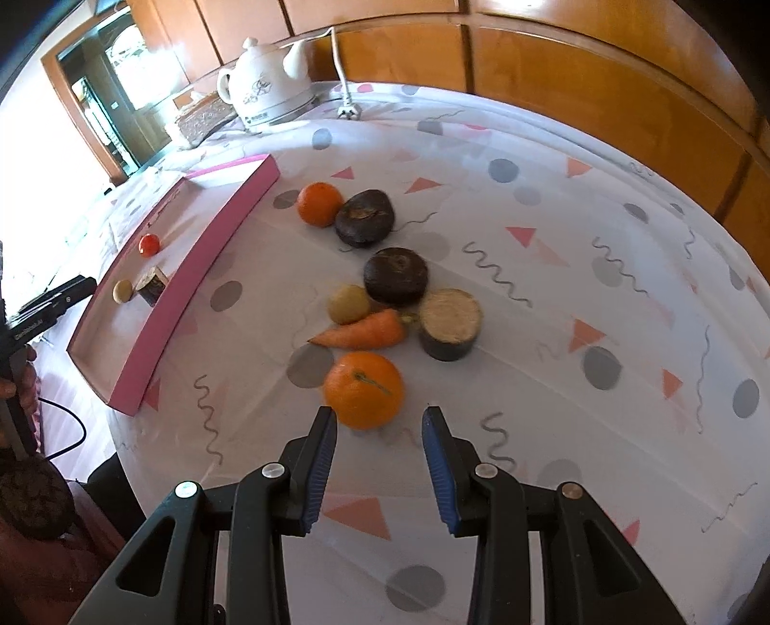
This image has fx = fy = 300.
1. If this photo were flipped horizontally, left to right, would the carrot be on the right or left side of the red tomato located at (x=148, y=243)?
left
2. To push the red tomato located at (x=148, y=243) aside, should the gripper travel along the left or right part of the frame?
left
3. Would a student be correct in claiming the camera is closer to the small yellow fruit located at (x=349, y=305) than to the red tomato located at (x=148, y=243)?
yes
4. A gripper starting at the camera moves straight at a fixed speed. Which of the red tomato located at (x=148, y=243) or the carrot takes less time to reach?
the carrot
